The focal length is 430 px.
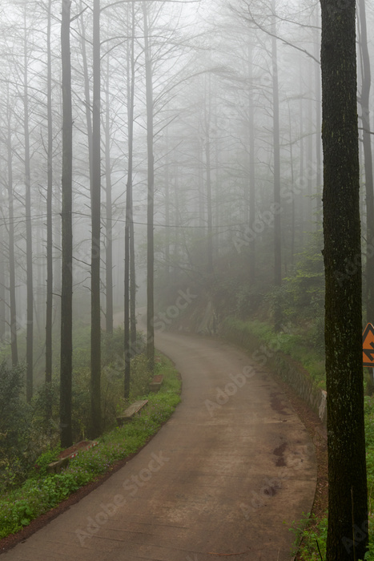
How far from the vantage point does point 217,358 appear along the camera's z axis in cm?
1964

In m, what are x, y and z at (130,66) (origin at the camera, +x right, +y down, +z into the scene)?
(-2.31, -8.83, 17.03)

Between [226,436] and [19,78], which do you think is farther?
[19,78]

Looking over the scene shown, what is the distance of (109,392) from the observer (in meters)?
14.3

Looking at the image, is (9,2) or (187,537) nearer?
(187,537)

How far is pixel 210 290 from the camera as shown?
95.3 feet

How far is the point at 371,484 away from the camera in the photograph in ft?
21.9

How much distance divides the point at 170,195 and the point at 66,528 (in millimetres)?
33690

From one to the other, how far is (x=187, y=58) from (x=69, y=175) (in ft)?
49.8

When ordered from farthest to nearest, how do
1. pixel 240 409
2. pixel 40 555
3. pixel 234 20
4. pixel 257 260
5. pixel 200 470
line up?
1. pixel 257 260
2. pixel 234 20
3. pixel 240 409
4. pixel 200 470
5. pixel 40 555

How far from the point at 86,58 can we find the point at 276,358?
509 inches

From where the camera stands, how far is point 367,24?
118 feet

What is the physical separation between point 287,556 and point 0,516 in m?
4.46

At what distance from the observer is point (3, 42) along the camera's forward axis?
1626 centimetres

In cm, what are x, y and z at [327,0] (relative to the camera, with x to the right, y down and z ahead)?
(137, -271, 395)

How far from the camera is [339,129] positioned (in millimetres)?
3999

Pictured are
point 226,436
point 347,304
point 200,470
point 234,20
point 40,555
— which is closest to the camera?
point 347,304

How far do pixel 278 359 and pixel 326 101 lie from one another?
13.3 m

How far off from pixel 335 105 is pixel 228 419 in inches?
365

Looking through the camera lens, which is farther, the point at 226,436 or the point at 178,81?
the point at 178,81

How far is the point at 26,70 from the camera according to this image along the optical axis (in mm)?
16171

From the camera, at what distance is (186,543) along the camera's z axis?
622cm

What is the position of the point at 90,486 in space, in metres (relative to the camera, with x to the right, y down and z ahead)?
(-1.82, 3.83, 8.61)
